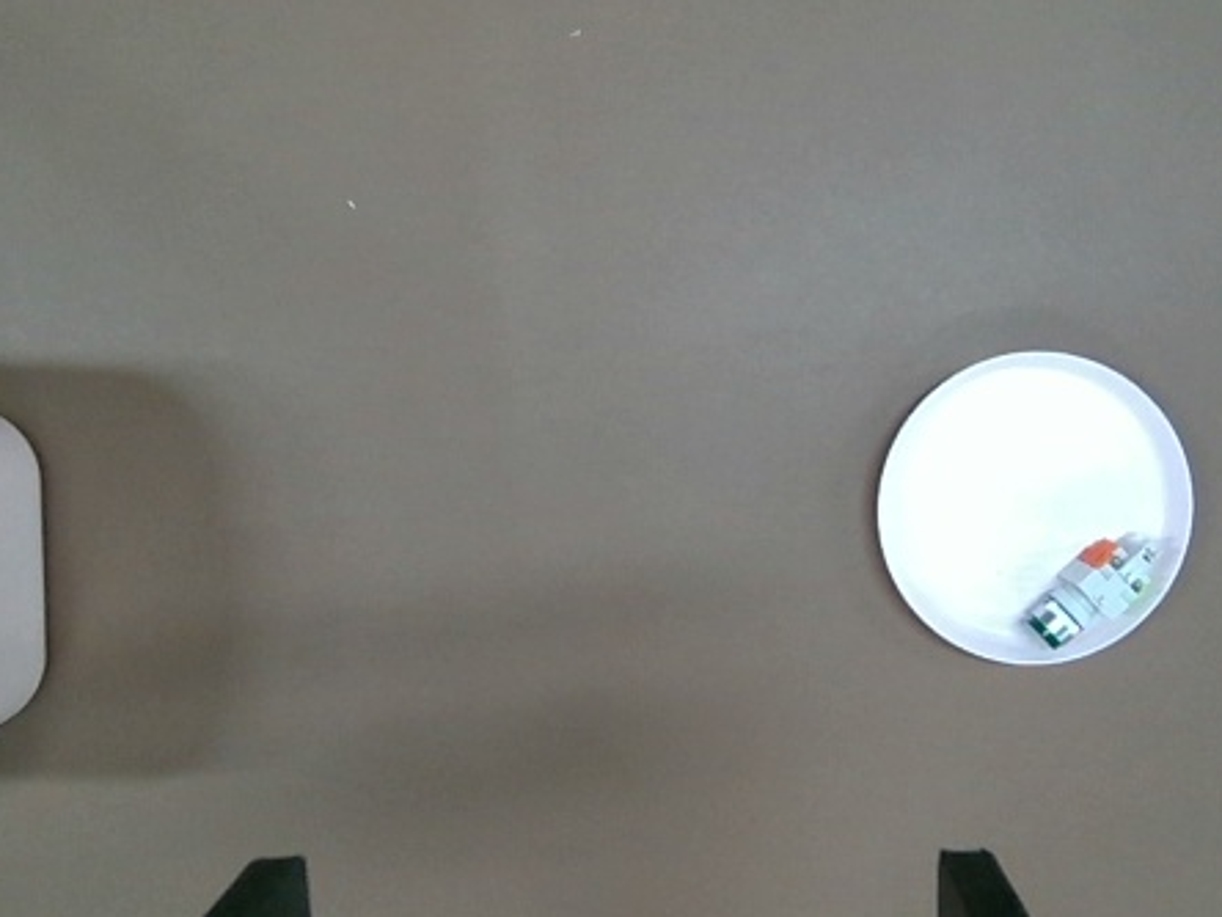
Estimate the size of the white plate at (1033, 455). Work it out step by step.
Real span ~ 18.4 cm
Edge pixels: (879, 508), (1193, 508)
Apparent span = 1193 - 879 = 314 px
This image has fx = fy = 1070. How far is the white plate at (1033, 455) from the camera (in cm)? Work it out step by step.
Depth = focal length * real span / apparent span = 1070 * 18.4 / 314 = 62.7 cm
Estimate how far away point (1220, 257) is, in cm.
62.7
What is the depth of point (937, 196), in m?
0.628
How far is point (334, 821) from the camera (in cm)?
66.4
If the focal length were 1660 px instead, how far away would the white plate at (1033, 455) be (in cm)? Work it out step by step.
Depth = focal length * real span / apparent span = 1660 * 18.4 / 314 = 97.3 cm
